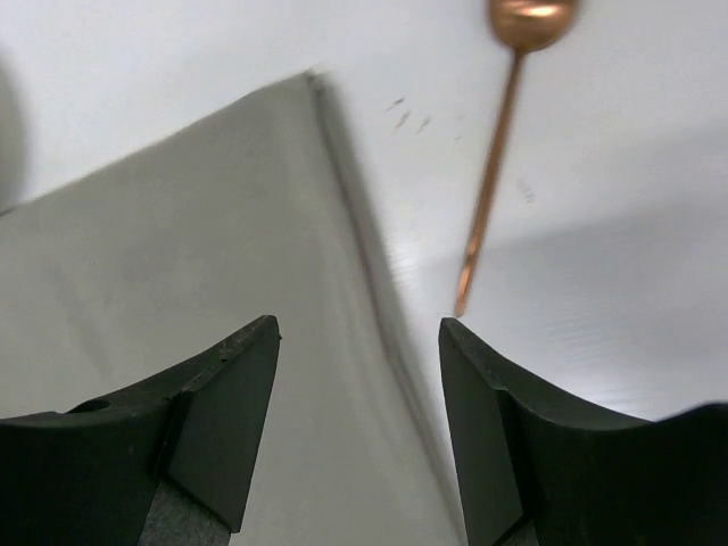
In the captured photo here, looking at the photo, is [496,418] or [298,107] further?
[298,107]

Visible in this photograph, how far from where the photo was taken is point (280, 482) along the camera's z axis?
313 millimetres

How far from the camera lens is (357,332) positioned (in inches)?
11.59

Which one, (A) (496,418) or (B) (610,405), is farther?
(B) (610,405)

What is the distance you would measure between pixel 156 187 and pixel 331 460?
22.7cm

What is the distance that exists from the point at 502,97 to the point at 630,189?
0.302ft

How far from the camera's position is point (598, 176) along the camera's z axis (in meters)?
0.259

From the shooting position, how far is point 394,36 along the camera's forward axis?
0.908 feet

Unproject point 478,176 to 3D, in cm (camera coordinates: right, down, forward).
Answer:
(6.4, -5.7, 27.3)

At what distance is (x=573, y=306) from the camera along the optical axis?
0.267 metres

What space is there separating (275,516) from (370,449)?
0.090 m

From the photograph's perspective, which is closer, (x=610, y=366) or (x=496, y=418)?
(x=496, y=418)

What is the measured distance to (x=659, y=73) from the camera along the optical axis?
0.248 m

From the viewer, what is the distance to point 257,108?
0.296 meters

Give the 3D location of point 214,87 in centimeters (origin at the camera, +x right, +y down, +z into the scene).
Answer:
(-10.9, -12.5, 30.3)

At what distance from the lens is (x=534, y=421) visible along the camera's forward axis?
0.065 meters

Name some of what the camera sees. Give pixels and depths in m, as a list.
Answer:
- copper spoon (495, 171): 0.271 m

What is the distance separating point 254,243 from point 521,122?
0.615ft
